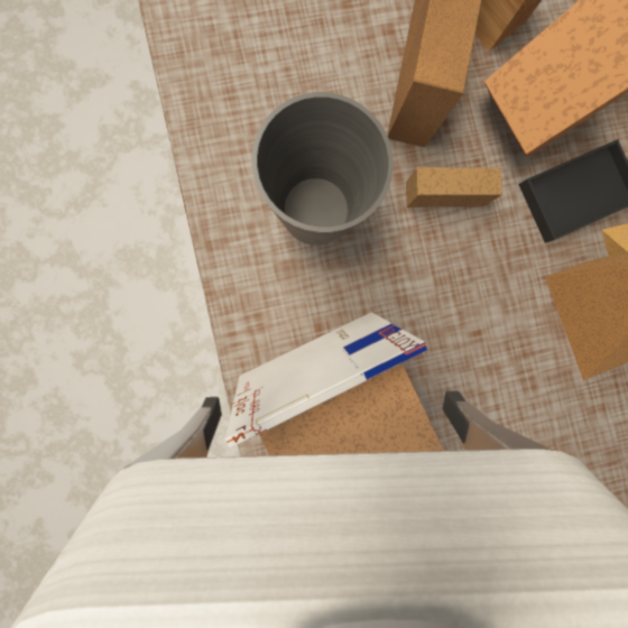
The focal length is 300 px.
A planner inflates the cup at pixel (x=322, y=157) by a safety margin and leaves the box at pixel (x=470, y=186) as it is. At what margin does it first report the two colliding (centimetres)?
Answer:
4.6
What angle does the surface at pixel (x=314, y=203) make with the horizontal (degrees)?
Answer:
0
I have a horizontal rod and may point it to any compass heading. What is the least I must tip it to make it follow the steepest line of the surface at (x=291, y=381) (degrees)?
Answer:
76
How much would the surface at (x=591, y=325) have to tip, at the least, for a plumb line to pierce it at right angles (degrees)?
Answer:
90
